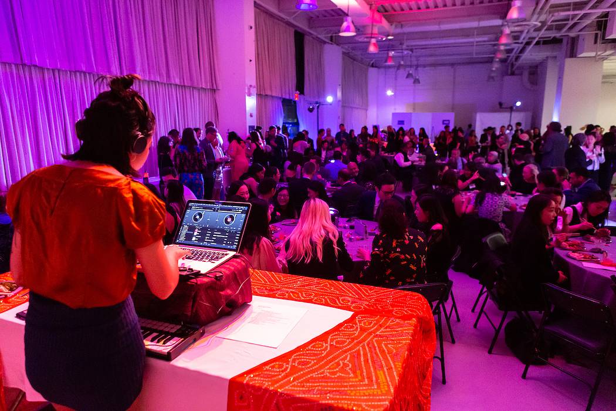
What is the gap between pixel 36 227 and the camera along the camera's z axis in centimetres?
111

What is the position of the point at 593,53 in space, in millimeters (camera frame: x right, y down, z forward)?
(8661, -4620, 12031)

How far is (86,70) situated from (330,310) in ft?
20.6

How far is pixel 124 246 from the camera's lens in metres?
1.11

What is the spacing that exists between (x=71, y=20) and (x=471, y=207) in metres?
6.26

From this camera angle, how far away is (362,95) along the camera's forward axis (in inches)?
779

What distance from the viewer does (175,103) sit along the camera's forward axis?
8.33 metres

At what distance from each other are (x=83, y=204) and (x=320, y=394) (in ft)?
2.77

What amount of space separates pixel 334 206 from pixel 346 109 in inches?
510

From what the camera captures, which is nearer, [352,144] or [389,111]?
[352,144]

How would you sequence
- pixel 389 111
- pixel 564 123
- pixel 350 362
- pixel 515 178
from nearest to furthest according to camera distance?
pixel 350 362 < pixel 515 178 < pixel 564 123 < pixel 389 111

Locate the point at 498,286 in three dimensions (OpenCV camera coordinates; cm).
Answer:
(159, 68, 331)

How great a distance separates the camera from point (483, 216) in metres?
4.77

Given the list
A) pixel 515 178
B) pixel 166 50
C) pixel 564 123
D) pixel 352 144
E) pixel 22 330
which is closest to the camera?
pixel 22 330

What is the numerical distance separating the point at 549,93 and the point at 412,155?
382 inches

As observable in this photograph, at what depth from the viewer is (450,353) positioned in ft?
10.9

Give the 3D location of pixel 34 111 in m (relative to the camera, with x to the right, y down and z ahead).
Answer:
(-3.87, -1.33, 5.62)

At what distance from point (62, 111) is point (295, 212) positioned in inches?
160

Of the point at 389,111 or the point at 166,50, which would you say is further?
the point at 389,111

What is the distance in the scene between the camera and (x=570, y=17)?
1030 centimetres

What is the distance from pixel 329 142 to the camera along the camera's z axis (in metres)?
11.2

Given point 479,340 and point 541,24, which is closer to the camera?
point 479,340

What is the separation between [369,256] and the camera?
329cm
